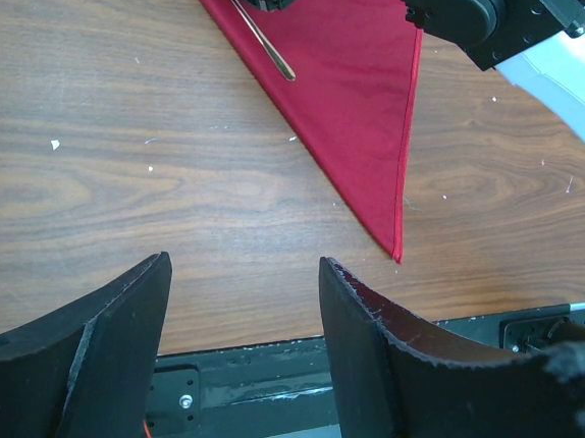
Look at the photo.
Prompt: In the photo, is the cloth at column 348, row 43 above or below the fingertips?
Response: above

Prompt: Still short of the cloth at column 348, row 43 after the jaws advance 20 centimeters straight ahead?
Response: yes

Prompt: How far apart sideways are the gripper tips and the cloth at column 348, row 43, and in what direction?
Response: 10.1 centimeters right

